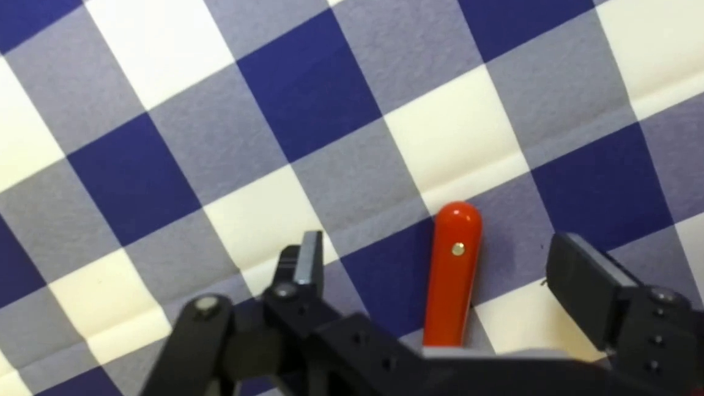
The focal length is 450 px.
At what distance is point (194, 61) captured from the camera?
172 millimetres

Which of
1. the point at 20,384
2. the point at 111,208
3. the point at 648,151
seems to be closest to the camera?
the point at 648,151

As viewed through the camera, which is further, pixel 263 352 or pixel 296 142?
pixel 296 142

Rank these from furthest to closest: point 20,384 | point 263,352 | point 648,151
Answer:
point 20,384 → point 648,151 → point 263,352

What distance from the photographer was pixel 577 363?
96 mm

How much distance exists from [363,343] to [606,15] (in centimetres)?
14.4

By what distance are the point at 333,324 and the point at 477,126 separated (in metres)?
0.105

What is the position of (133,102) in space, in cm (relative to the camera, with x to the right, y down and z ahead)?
(-8.6, -3.8, 17.7)

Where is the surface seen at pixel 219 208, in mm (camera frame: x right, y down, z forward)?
(-55, 4, 185)

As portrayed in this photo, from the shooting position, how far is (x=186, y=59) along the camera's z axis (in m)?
0.172

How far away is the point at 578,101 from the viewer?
165mm

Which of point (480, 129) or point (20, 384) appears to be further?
point (20, 384)

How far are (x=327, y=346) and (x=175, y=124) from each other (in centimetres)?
12.5

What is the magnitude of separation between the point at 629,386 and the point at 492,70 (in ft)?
0.385

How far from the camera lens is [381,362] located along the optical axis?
8.5 centimetres

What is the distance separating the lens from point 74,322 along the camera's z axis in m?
0.204

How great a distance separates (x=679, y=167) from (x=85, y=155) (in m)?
0.232

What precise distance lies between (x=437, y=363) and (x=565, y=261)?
9.0 cm

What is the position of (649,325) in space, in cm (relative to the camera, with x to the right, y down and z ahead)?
(6.6, 2.8, 10.0)

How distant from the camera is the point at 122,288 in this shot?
19.8 cm

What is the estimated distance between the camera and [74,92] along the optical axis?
0.178m

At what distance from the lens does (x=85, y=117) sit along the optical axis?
180 mm
